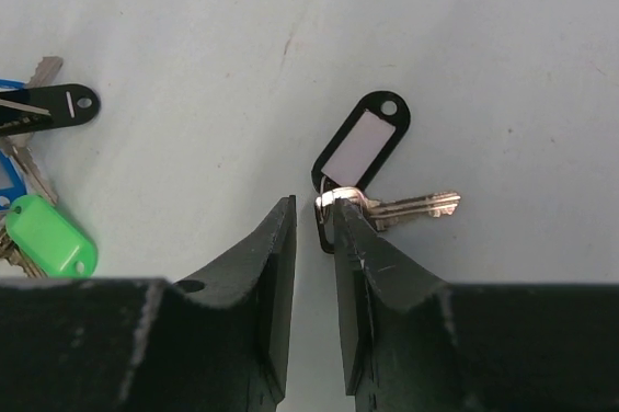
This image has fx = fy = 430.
[request] The black tag at x=367, y=138 — real length in inches? Answer in a sentence.
[reply] My estimate is 1.8 inches.
[request] Please work out how wide the black tag at x=367, y=138 is. Use inches. Tell me briefly.
[reply] 0.9 inches or so.
[request] how far between the black-tagged key at x=72, y=105 and the silver key at x=383, y=215
Use inches. Tell me briefly.
[reply] About 6.0 inches.
